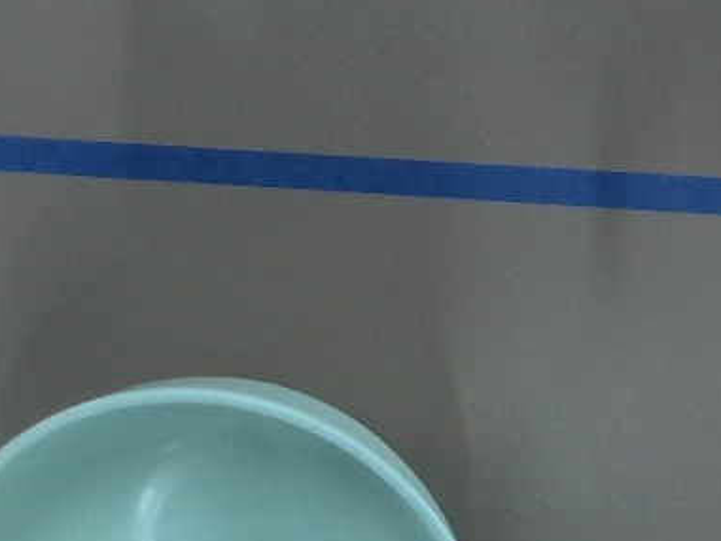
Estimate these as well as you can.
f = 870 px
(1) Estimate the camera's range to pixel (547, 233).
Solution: 23.4 cm
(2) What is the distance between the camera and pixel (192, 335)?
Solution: 25.0 cm
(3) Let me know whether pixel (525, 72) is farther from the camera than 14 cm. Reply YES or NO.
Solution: YES
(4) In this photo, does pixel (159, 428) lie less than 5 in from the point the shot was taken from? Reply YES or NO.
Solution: NO
